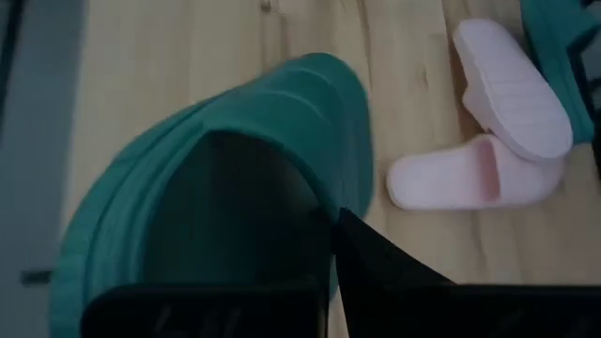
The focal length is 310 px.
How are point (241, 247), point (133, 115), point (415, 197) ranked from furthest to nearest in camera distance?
point (415, 197) > point (133, 115) > point (241, 247)

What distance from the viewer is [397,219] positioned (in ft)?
1.444

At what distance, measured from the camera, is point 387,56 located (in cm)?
49.7

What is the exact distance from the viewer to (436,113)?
47.7 centimetres

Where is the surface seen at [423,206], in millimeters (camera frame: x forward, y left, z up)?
(421, -168, -47)

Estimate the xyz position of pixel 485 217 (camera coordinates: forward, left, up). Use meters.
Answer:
(0.444, -0.269, -0.067)

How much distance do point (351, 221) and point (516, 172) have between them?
1.345 feet

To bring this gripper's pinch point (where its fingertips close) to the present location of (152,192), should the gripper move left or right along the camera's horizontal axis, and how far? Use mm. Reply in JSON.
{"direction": "left", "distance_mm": 52}

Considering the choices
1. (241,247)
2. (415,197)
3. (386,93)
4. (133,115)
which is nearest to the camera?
(241,247)

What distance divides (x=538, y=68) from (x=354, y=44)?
270mm

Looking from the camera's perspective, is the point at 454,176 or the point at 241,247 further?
the point at 454,176

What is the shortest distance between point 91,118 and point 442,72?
1.619 ft

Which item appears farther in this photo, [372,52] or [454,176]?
[372,52]

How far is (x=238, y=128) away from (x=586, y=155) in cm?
59.3

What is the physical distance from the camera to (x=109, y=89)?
324 mm

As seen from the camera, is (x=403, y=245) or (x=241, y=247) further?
(x=403, y=245)

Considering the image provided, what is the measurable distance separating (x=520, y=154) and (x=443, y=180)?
9.8 cm

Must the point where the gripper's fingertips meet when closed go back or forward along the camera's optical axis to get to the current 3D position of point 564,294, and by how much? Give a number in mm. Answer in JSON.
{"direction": "back", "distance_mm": 75}

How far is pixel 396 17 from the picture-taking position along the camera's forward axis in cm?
51.4

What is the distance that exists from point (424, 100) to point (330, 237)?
45.8 centimetres

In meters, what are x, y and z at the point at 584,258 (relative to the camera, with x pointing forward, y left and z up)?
(0.435, -0.407, -0.125)

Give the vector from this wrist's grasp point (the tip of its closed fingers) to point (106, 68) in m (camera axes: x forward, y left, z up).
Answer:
(0.220, 0.225, 0.133)

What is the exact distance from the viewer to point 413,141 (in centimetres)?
46.6

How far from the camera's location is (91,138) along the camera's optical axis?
0.309 metres

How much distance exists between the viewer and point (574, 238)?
440mm

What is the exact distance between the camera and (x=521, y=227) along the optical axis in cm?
44.2

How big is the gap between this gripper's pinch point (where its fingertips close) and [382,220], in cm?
35.0
